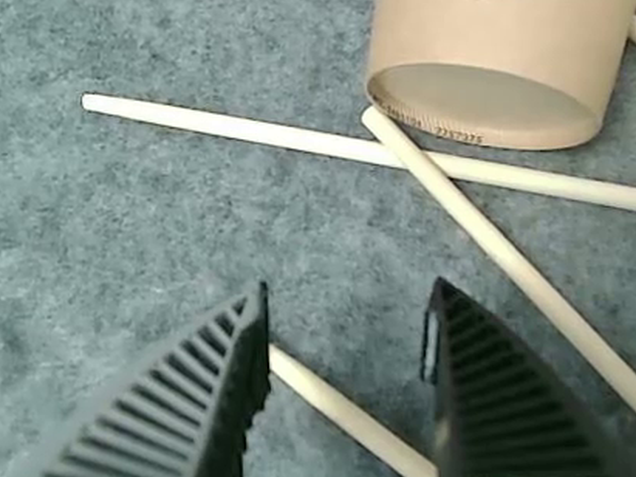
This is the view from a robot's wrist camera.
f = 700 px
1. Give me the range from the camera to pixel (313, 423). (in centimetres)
16 centimetres
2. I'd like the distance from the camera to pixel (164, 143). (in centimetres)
18 centimetres
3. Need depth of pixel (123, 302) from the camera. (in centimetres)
17 centimetres
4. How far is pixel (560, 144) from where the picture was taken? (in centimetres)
15 centimetres
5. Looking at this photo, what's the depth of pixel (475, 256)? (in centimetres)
16 centimetres
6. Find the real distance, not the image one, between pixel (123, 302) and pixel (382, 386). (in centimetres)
6 centimetres
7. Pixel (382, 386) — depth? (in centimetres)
16 centimetres
